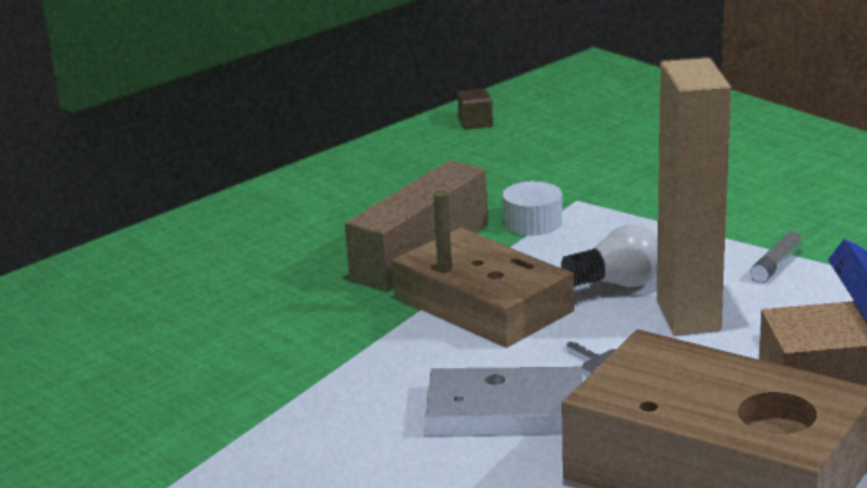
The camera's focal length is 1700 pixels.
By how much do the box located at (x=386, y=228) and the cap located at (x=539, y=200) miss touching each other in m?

about 0.008 m

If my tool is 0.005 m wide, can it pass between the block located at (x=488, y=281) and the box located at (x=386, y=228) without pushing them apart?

yes

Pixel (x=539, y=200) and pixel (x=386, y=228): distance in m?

about 0.101 m

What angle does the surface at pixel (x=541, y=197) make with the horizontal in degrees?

about 1 degree

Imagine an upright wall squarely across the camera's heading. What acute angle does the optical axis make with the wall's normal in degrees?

about 26 degrees

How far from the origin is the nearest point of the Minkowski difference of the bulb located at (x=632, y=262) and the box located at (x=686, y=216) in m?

about 0.007 m

